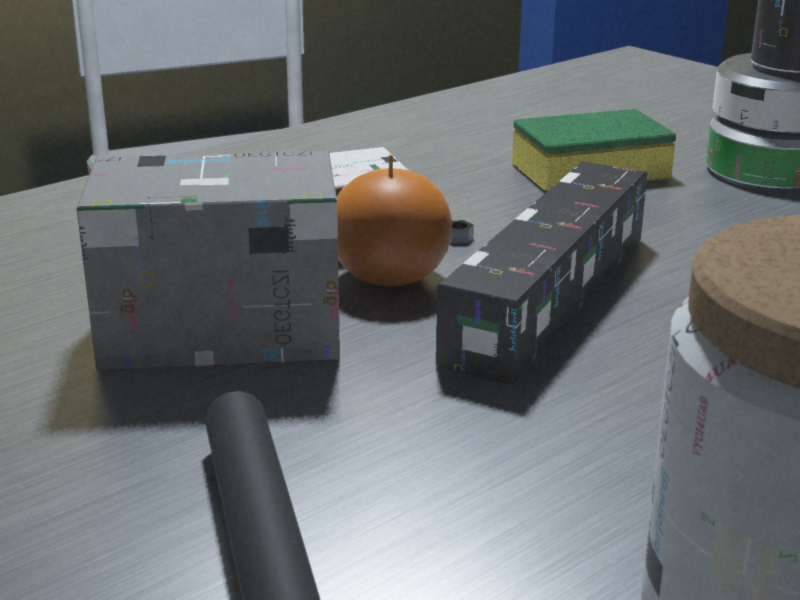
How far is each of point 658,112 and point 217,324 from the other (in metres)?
0.50

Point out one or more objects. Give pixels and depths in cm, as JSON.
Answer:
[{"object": "box", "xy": [211, 259], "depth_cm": 53.9}]

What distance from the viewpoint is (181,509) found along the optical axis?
1.509 feet

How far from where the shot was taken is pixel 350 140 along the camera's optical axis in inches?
34.16

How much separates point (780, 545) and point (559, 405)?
245 mm

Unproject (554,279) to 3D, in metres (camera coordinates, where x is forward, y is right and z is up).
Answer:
(0.569, 0.073, 0.010)

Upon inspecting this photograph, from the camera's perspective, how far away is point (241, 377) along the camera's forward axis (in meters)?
0.55

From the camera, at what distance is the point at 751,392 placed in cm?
28.0

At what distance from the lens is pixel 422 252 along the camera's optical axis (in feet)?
2.02

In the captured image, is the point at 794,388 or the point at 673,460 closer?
the point at 794,388

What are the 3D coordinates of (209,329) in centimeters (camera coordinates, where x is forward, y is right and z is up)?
(55.4, -8.8, -1.4)

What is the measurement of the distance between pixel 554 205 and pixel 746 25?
3.05m

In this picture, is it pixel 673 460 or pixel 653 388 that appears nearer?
pixel 673 460

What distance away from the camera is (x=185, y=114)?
2.88 meters

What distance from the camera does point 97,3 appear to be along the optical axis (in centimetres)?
209.9

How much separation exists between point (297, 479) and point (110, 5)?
1.80 meters

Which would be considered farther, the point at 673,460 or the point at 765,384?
the point at 673,460

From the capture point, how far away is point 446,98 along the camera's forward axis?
0.97m
